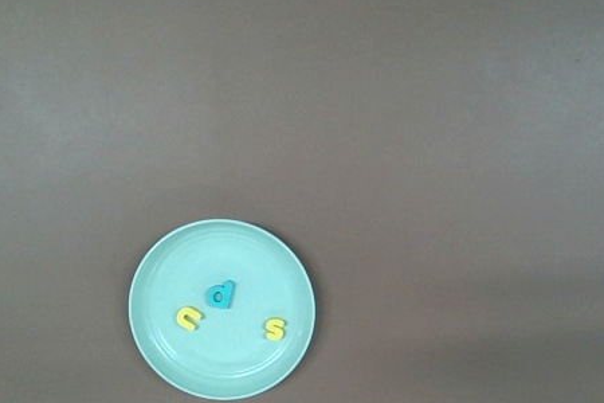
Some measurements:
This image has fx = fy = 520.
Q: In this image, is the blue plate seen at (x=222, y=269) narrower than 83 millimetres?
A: no
